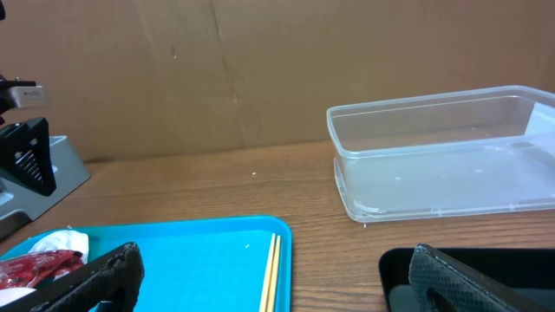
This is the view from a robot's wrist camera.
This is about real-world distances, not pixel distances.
Euclidean the spot at (55,79)–the spot at (262,223)	59.0 centimetres
distance camera to the spot at (39,109)	66.0 centimetres
Euclidean distance the spot at (26,211) to the spot at (39,109)	28.6 centimetres
the spot at (55,79) depth	62.1 centimetres
the spot at (262,223) or the spot at (491,60) farther away	the spot at (491,60)
distance camera to the spot at (336,55)	54.3 centimetres
true distance the spot at (336,55) to the spot at (491,60)	28.9 centimetres
the spot at (205,28) camera depth	54.0 centimetres
